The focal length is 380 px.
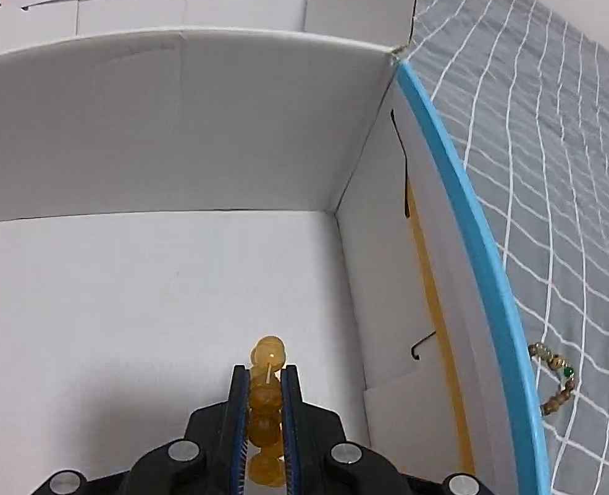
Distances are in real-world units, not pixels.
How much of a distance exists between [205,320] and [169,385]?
39 millimetres

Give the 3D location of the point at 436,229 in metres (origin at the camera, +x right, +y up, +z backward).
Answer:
(0.046, 0.007, -0.127)

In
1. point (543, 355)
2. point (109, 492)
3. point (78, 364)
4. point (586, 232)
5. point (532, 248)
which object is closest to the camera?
point (109, 492)

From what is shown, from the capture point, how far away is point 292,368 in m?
0.12

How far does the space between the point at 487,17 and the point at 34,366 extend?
89.6 cm

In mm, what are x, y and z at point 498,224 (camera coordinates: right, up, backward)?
(157, 21, -280)

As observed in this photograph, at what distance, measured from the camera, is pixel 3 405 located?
0.463ft

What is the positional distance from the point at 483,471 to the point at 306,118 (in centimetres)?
16.3

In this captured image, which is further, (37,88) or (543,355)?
(543,355)

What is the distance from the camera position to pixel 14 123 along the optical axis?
14.0 centimetres

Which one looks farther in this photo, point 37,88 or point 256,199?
point 256,199

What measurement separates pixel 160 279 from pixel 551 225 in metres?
0.33

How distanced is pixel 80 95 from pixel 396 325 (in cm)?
17.4

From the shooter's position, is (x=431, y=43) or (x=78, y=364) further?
(x=431, y=43)

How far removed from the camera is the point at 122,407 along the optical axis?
0.16m

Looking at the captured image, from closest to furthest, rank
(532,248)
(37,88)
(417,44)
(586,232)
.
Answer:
(37,88), (532,248), (586,232), (417,44)

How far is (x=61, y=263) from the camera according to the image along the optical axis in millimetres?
191

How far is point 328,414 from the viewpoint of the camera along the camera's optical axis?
3.63 inches

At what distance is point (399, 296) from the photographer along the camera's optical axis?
0.514ft

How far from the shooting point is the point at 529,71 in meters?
0.55

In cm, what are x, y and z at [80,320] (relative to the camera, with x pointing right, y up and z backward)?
(-12.0, -3.7, -17.7)

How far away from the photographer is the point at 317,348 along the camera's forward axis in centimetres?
19.7

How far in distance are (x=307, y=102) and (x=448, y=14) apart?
0.64m
